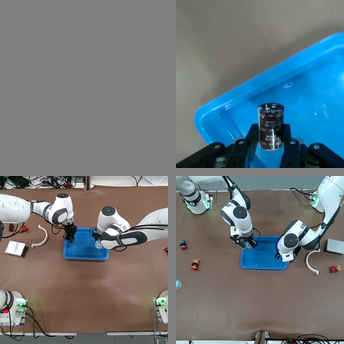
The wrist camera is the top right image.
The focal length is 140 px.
Looking at this photo, what's the depth of the electrolytic capacitor located at (270, 126)? -> 14.4 centimeters
width of the electrolytic capacitor located at (270, 126)? -> 2.7 centimeters
What's the real length of the electrolytic capacitor located at (270, 126), longest dimension? -> 5.1 centimeters
